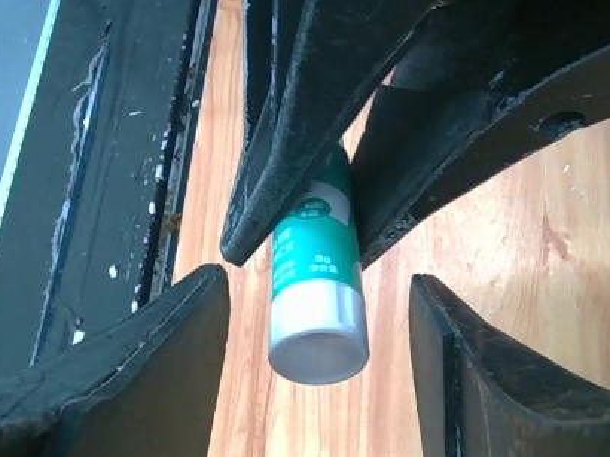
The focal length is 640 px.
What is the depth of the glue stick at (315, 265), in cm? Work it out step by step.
True size ≈ 1.7 cm
Edge pixels: (274, 265), (359, 265)
Size in the image = 359 − 274 = 85 px
Depth = focal length × true size ÷ size in the image = 640 × 1.7 ÷ 85 = 12.8 cm
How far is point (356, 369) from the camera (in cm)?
12.6
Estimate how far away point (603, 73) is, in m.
0.102
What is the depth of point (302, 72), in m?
0.110
